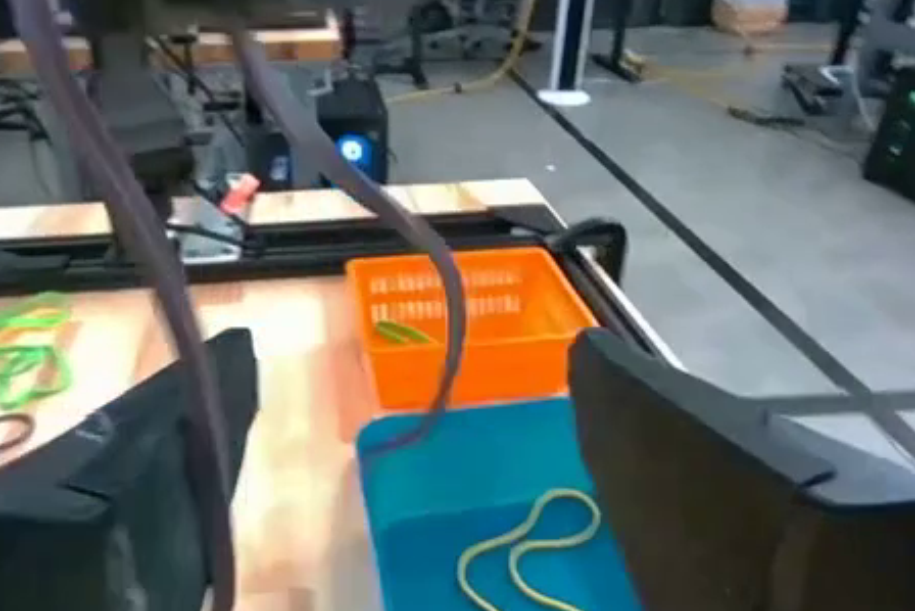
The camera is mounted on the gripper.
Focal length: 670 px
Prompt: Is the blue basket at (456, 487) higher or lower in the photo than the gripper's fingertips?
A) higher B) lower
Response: B)

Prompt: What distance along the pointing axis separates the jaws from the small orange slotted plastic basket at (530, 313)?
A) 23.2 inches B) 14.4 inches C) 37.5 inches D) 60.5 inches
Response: B)

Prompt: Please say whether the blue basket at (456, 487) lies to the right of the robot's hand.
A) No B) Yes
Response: B)

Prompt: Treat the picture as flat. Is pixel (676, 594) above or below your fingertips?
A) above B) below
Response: B)

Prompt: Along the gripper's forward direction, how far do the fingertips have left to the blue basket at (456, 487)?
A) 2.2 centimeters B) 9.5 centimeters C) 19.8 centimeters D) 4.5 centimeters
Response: C)

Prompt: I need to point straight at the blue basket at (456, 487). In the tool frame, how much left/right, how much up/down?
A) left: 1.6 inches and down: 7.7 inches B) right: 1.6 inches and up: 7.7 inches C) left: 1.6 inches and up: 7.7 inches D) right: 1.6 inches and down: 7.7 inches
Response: D)

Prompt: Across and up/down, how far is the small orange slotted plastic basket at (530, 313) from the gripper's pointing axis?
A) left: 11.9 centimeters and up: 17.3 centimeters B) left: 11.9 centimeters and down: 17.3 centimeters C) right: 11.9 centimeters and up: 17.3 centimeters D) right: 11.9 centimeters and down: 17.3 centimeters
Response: D)

